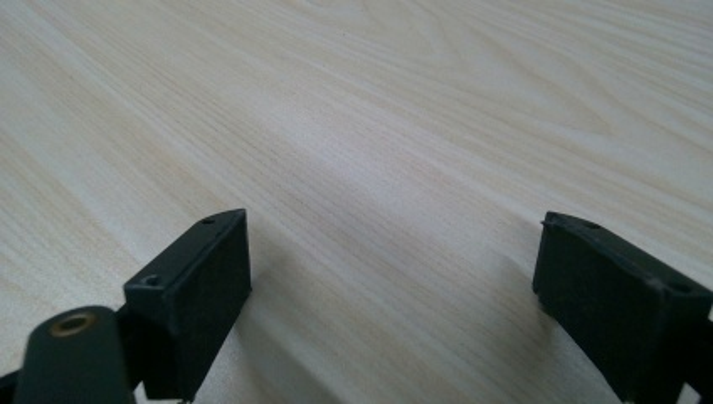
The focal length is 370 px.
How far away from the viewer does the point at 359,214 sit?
0.112 meters.
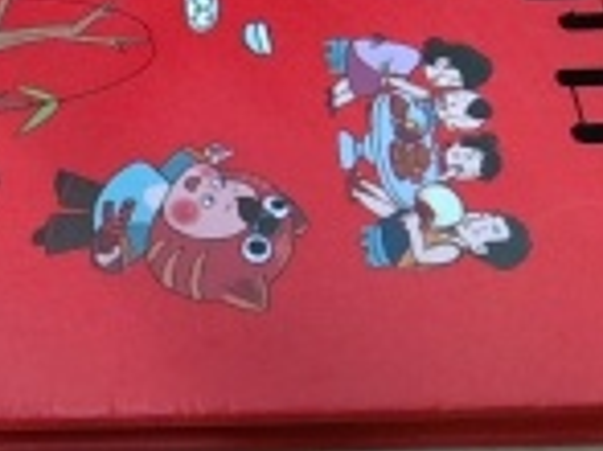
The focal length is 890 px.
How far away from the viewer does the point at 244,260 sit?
0.096 meters.
